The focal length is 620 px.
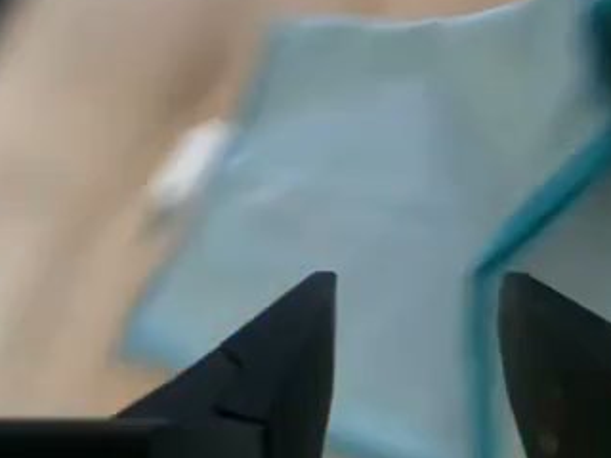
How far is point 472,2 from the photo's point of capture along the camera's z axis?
300mm

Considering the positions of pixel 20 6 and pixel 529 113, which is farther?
pixel 20 6

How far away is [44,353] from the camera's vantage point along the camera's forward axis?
335 mm

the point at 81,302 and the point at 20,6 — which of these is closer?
the point at 81,302

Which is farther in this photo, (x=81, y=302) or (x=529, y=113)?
(x=81, y=302)

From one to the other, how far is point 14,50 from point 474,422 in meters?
0.483

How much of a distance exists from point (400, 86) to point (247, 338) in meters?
0.239

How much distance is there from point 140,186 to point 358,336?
0.574 ft

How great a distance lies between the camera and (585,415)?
7.1cm

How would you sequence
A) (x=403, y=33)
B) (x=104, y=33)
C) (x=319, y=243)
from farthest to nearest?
(x=104, y=33) > (x=403, y=33) > (x=319, y=243)

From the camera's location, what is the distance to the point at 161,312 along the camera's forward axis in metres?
0.308

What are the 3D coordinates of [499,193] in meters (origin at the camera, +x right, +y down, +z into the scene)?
(0.079, -0.014, 0.244)

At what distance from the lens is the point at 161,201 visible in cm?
34.6

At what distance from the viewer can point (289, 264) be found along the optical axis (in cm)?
28.2

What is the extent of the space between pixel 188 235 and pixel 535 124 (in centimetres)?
17.9

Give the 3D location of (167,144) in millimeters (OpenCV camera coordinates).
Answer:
(-79, -50, 367)

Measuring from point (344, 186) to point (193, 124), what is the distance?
12.0 cm

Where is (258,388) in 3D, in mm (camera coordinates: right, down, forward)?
(-5, 17, 67)

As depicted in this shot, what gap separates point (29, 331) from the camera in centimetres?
35.0

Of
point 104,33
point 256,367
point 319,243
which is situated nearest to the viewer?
point 256,367

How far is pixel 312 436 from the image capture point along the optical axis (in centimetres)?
8.5

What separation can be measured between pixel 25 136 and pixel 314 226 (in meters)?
0.268

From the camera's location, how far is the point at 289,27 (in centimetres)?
36.3
